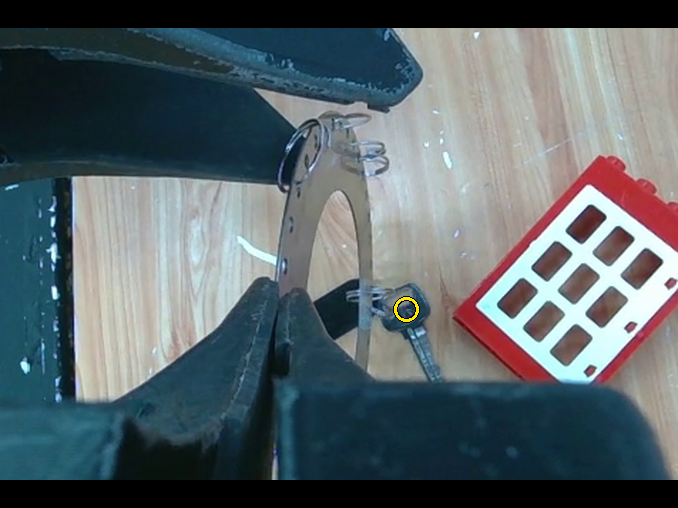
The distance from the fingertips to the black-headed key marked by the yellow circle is 161 millimetres.
